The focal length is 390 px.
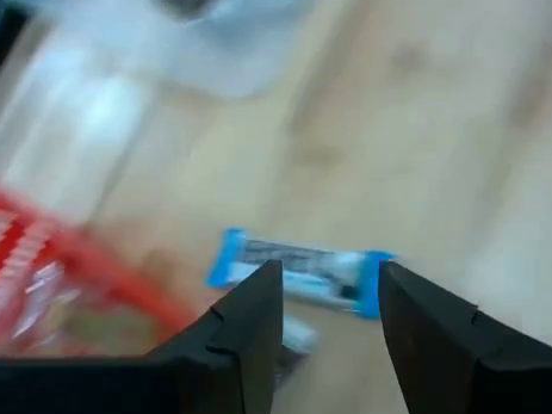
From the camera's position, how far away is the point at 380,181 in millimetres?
208

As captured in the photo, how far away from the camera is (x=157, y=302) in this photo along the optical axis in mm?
193

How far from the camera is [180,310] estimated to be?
0.22m

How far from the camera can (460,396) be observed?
6.2 centimetres

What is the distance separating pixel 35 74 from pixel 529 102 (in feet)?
1.07

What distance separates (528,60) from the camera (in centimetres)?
19.9

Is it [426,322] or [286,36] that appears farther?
[286,36]

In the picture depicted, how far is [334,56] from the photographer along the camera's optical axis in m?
0.23

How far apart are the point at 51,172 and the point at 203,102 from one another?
0.12 metres

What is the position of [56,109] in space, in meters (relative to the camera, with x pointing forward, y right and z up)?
(0.278, -0.153, 0.069)

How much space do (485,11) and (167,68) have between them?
19.7 cm

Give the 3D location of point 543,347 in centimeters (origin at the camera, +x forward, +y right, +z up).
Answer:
(5.9, 4.3, -2.3)

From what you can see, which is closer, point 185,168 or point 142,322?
point 142,322

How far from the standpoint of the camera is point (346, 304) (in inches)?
7.63

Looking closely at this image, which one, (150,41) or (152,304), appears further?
(150,41)

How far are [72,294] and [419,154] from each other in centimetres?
20.0

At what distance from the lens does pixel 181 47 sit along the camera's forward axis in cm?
25.9

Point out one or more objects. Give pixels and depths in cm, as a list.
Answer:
- blue-and-white candy (299, 264): 20.1 cm
